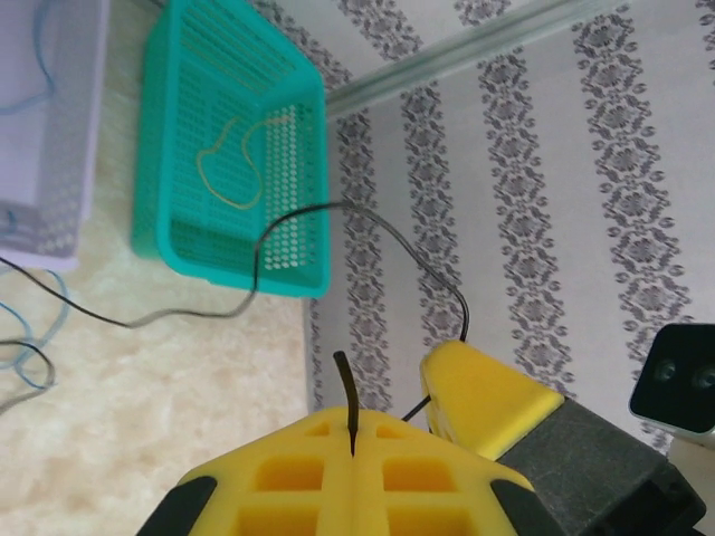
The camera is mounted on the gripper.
In this picture, how far from the camera is the spot at (350, 310)?
75.7 cm

How far are the spot at (79, 519) and the spot at (192, 182) from each other?
37.7 cm

How far is the spot at (192, 182) from me, looking through this camera?
55.5 cm

Give the depth of the spot at (244, 123) relative to the camera.
65.0 cm

Please report the distance between the lens and the spot at (70, 366).
40.6 cm

From this vantage point, how far off is the spot at (79, 519)?
39.3 cm

